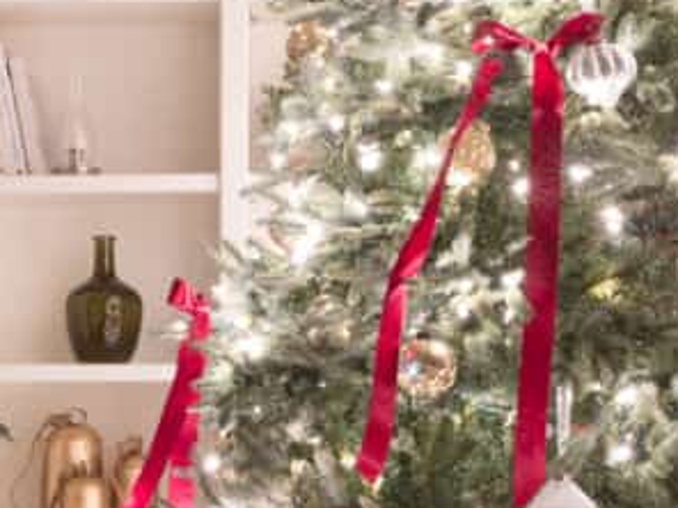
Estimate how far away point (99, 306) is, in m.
4.184
